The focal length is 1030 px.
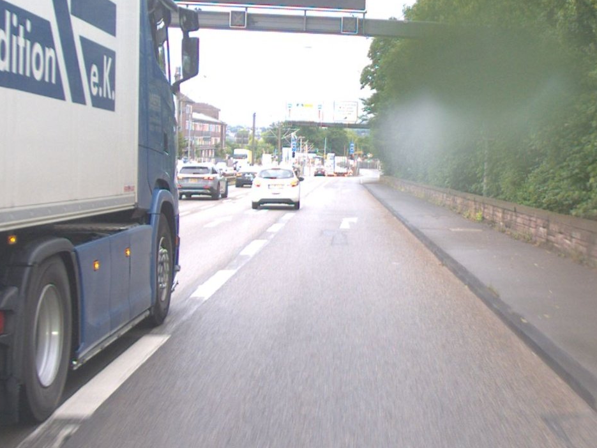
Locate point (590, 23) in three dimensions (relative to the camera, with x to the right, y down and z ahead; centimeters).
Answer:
(640, -417, 2208)

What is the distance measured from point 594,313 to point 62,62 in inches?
254

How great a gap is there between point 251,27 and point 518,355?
24273 mm

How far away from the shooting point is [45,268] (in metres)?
6.18

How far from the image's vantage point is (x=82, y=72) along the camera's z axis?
262 inches

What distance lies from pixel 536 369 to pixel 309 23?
2451 centimetres

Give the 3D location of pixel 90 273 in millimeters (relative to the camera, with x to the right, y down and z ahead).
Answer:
(-1406, 320, 7181)

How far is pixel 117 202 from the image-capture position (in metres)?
7.57

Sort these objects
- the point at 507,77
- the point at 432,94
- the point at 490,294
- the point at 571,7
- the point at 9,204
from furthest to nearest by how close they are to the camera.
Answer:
1. the point at 432,94
2. the point at 507,77
3. the point at 571,7
4. the point at 490,294
5. the point at 9,204

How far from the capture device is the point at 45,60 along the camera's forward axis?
5.90 metres

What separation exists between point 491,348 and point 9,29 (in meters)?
5.15

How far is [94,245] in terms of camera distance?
7.36 meters

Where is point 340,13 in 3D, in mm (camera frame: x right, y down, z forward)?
(1275, -6037, 30840)

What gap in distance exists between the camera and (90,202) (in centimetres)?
694

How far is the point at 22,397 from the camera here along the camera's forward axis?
598 cm

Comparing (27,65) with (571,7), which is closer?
(27,65)

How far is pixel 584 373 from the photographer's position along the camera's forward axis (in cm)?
745

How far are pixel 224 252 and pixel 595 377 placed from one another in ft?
39.1

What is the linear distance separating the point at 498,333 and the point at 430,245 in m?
9.97

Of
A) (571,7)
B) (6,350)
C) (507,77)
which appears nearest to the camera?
(6,350)

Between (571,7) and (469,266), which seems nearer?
(469,266)

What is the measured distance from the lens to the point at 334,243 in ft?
68.7

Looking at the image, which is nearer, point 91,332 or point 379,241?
point 91,332
